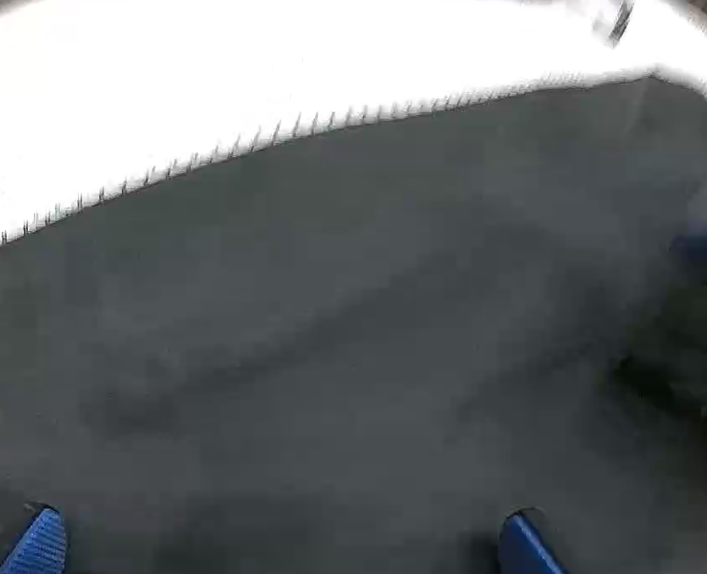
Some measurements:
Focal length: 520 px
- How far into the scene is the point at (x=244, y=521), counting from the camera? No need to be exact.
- approx. 11 cm
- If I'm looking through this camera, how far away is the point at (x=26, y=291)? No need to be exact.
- approx. 15 cm
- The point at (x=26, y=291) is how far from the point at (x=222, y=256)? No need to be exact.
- approx. 7 cm
